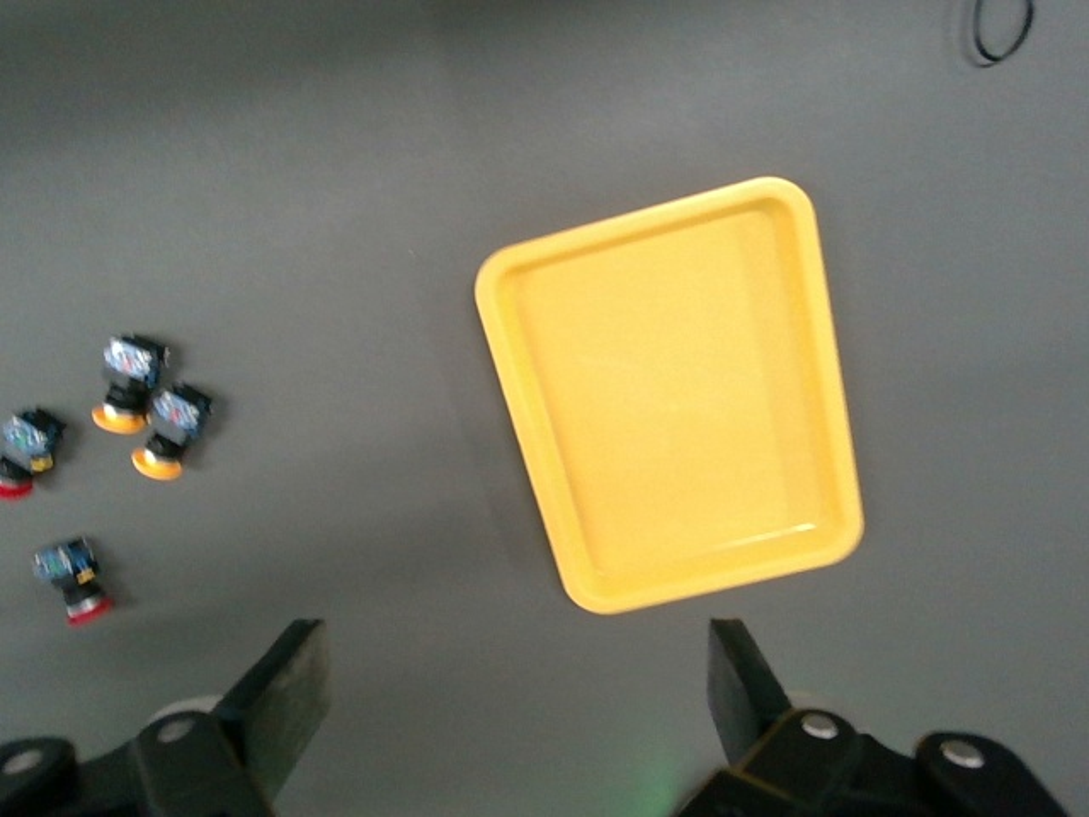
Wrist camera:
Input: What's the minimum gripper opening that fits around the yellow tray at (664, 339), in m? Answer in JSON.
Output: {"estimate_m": 0.265}
